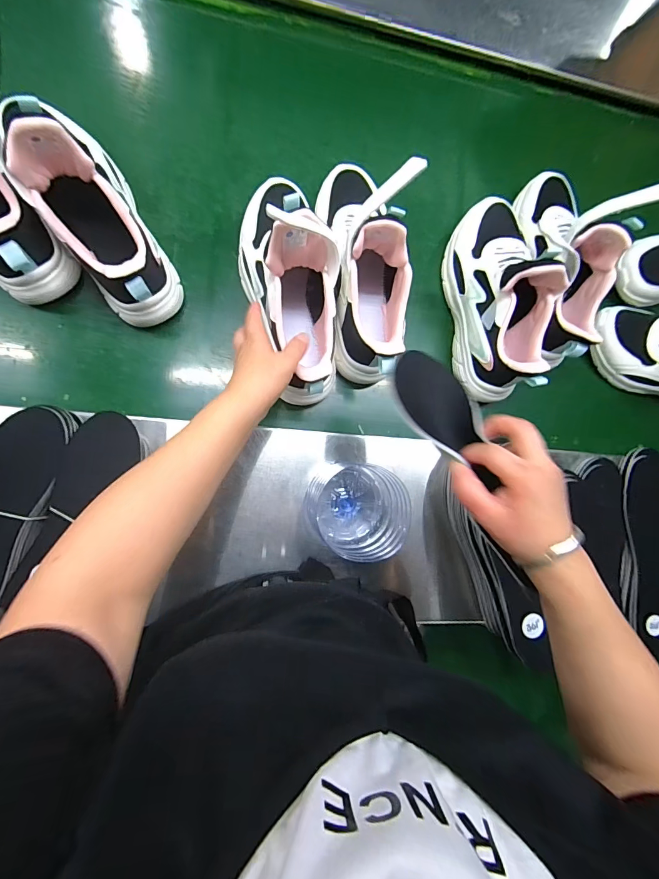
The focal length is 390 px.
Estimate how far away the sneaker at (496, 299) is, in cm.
50.1
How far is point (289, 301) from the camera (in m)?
0.39
